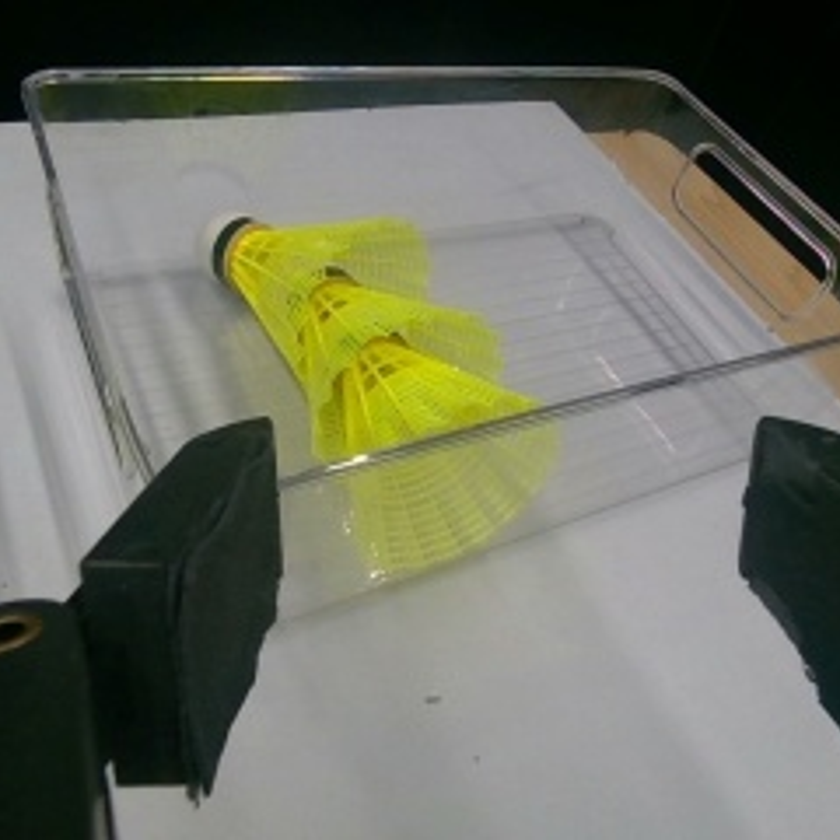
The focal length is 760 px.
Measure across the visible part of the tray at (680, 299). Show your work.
Real size ≈ 17.6 cm
Edges: (428, 70), (559, 524)
Size in pixels = √((559 - 428)² + (524 - 70)²) = 473 px
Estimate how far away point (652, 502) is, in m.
0.279
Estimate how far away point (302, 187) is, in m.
0.337
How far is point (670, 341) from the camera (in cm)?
34.1
